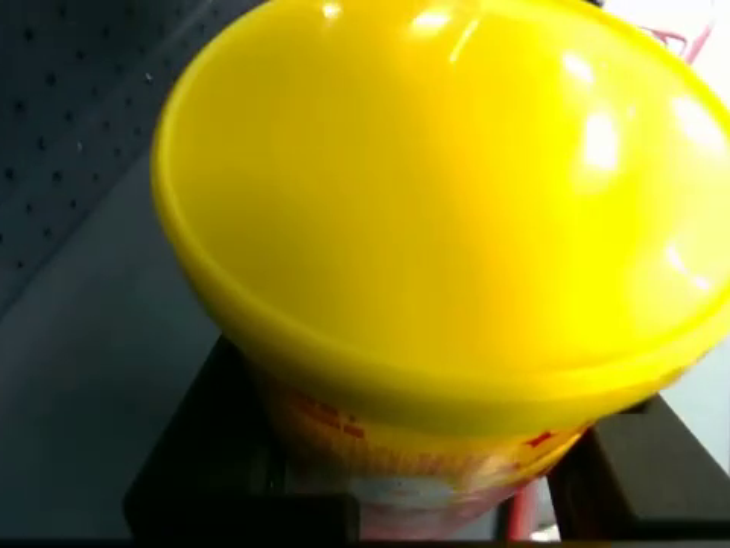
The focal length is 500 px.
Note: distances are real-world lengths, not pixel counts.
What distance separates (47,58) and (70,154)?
0.180 ft

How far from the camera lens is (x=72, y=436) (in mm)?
241

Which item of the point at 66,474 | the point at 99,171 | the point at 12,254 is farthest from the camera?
the point at 99,171

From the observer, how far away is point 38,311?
0.28 metres

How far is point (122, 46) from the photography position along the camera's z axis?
31.7 centimetres

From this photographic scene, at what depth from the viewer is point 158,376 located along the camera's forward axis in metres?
0.26

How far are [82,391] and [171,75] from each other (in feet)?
0.79

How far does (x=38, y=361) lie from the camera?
0.862 ft

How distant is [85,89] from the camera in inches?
11.67

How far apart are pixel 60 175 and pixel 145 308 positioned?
0.10 metres

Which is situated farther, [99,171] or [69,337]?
[99,171]

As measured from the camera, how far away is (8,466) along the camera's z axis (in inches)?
9.11

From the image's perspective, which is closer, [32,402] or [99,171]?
[32,402]

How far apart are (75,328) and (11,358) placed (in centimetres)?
3.4

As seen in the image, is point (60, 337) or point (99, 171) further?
point (99, 171)

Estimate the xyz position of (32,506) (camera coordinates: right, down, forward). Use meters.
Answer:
(-0.152, 0.106, 0.223)

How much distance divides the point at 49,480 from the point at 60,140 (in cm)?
18.6

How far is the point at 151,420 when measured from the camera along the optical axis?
0.25m

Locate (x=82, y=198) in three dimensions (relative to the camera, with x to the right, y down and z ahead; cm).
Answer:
(-18.0, -4.8, 31.6)

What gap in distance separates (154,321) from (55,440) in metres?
0.07

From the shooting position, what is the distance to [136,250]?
12.24 inches

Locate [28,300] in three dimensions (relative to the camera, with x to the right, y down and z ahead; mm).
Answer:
(-195, 16, 285)

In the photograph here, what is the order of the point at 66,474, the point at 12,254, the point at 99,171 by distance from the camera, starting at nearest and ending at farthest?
the point at 66,474 < the point at 12,254 < the point at 99,171
